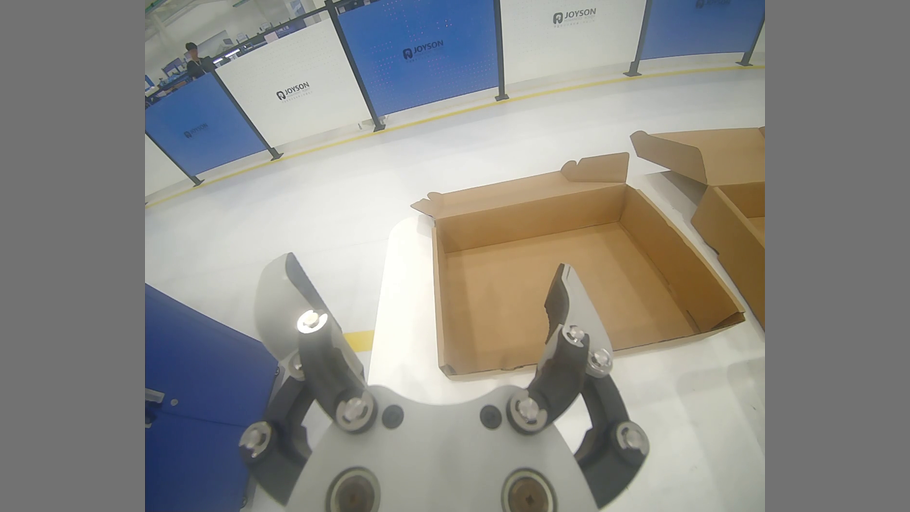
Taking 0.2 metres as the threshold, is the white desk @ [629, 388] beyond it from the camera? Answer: yes
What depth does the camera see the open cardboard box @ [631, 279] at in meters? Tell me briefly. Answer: Around 0.32 metres.
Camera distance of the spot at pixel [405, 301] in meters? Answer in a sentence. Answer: Its depth is about 0.38 metres.
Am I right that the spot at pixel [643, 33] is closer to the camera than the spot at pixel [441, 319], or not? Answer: no
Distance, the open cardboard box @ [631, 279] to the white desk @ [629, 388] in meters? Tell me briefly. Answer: Roughly 0.15 metres.
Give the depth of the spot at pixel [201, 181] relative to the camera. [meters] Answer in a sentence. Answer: The depth is 3.27 metres.
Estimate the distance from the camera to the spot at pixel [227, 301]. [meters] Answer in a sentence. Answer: That's 1.54 metres.
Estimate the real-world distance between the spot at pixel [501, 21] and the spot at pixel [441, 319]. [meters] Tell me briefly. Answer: Just about 3.07 metres.
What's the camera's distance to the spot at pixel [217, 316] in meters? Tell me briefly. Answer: Close to 1.47 metres.
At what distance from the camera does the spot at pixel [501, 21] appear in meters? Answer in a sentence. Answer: The depth is 2.13 metres.
